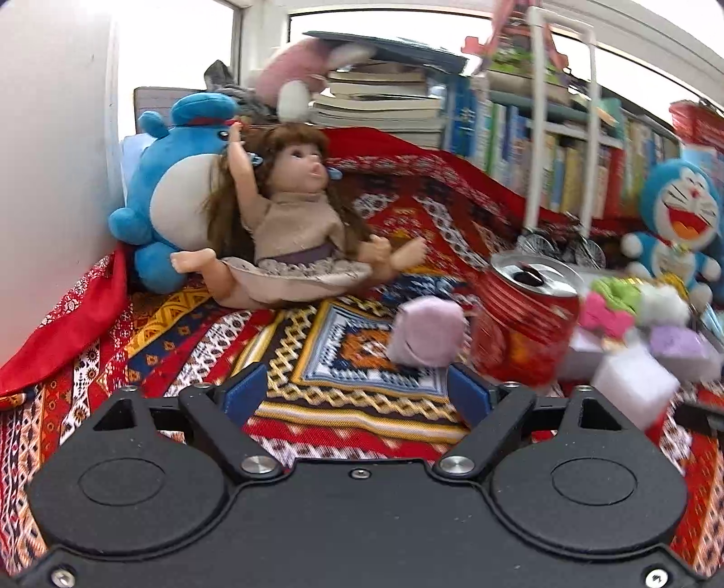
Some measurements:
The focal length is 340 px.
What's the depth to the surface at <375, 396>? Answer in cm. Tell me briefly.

Estimated at 24.4cm.

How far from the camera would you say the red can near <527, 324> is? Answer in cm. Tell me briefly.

Close to 16.0cm.

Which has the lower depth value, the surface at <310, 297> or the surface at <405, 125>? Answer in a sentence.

The surface at <310, 297> is the nearer one.

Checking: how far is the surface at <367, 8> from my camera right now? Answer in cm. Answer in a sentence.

It's roughly 57.1cm from the lens.

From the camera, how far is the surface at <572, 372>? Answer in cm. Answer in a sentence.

It's roughly 24.5cm from the lens.

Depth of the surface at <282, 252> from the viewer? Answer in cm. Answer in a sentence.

Its depth is about 34.0cm.

